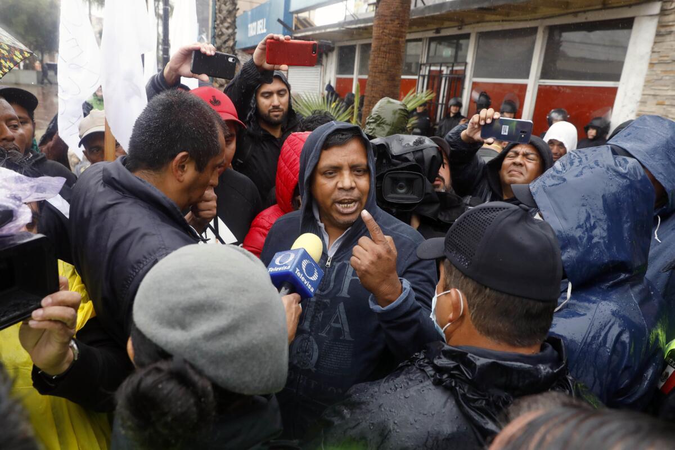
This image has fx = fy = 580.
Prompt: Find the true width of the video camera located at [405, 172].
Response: 0.18 m

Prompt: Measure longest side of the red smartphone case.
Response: 0.17 m

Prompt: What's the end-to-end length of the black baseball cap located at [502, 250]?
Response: 0.24 m

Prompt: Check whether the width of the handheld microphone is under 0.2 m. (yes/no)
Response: yes

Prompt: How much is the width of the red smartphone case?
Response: 0.08 m

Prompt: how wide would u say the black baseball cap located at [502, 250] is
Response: 0.15 m

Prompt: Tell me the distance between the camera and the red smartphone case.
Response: 1.95 m

